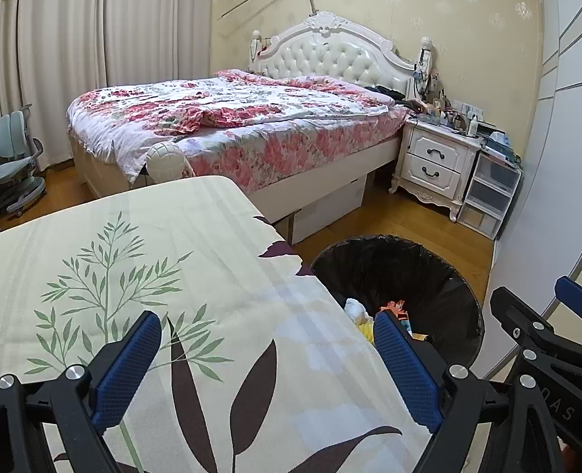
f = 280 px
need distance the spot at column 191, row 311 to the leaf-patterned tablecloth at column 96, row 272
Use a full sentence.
The Euclidean distance from the spot at column 191, row 311 to the leaf-patterned tablecloth at column 96, row 272 measures 12 cm.
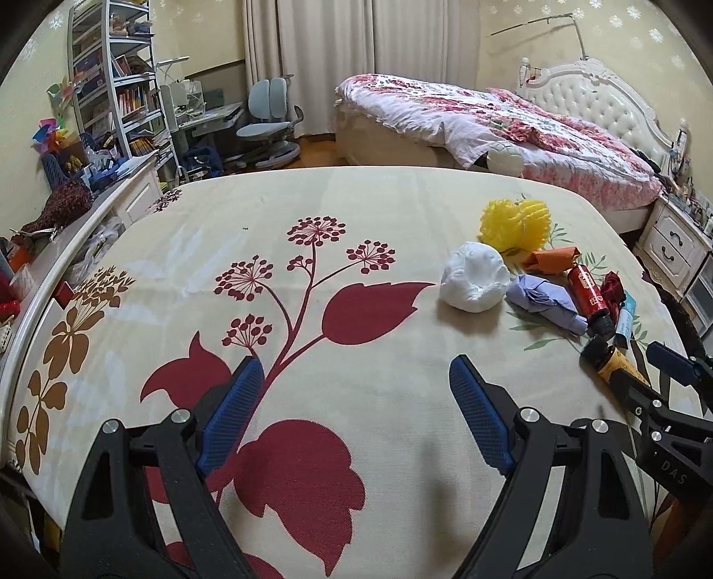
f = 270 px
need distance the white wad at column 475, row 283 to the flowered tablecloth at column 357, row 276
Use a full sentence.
The Euclidean distance from the white wad at column 475, row 283 to the flowered tablecloth at column 357, row 276 measures 9 cm.
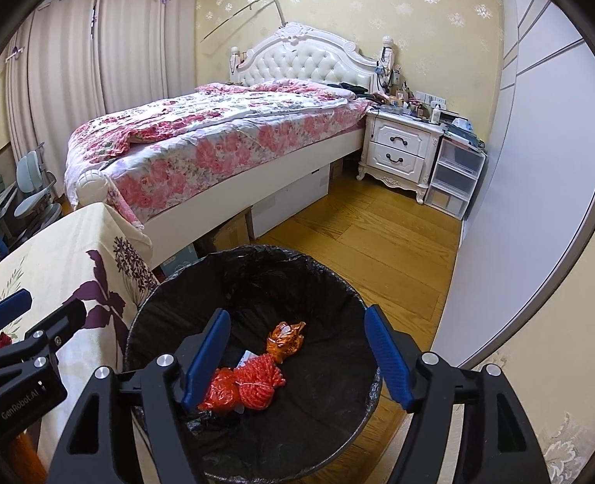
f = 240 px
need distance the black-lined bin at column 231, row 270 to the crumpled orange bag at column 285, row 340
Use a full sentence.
The Euclidean distance from the black-lined bin at column 231, row 270 to the crumpled orange bag at column 285, row 340 measures 12 cm.
